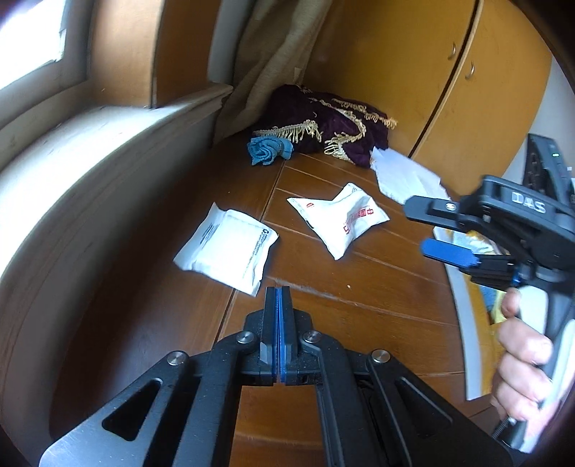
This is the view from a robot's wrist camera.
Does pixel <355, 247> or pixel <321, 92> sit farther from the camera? pixel <321, 92>
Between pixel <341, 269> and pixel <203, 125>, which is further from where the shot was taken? pixel <203, 125>
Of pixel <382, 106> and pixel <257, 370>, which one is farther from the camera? pixel <382, 106>
